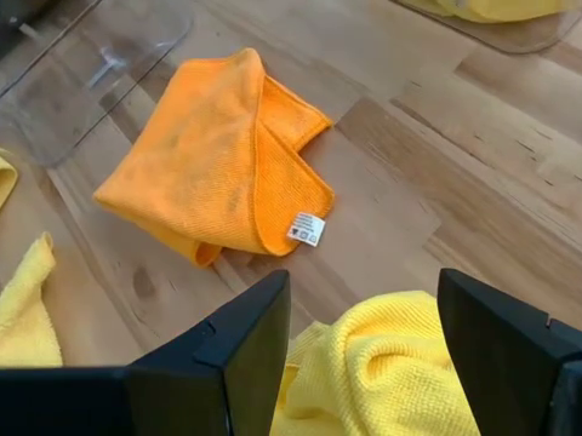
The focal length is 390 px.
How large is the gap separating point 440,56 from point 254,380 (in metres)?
0.304

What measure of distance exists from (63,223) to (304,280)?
0.867 feet

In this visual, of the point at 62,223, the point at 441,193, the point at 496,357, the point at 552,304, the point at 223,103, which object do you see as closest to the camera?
the point at 496,357

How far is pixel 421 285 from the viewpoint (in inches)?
9.69

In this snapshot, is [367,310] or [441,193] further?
[441,193]

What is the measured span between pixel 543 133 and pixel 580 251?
83 millimetres

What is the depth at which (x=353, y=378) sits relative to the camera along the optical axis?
0.155 m

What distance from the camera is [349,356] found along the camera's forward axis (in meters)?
0.163

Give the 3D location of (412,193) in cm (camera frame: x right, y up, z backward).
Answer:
(8.6, 1.8, -27.0)

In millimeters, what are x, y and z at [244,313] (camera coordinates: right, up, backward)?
(-9, -19, -78)

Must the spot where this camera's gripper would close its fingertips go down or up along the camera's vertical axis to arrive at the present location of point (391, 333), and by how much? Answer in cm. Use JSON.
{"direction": "down", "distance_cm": 3.4}

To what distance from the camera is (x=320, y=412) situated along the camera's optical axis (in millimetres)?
181

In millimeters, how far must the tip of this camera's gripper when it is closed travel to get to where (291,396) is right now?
117

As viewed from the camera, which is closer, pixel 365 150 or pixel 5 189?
pixel 365 150

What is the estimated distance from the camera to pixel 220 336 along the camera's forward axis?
2.71 inches

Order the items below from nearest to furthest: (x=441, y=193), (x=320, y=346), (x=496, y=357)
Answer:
(x=496, y=357)
(x=320, y=346)
(x=441, y=193)

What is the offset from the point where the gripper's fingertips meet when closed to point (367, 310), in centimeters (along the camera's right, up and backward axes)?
(1.5, -2.5, -7.6)

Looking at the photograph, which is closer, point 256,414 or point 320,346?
point 256,414

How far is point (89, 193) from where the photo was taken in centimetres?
40.6

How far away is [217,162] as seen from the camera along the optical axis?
1.019 ft

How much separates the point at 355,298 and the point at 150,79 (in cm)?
32.6

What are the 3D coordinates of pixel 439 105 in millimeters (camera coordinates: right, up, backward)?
(112, 84, -285)

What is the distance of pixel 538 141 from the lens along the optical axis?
0.246m

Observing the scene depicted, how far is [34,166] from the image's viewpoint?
45.7 cm

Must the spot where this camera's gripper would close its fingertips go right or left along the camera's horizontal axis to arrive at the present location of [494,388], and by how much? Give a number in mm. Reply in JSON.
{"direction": "right", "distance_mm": 18}

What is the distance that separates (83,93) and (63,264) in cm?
20.6

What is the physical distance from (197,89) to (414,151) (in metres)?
0.218
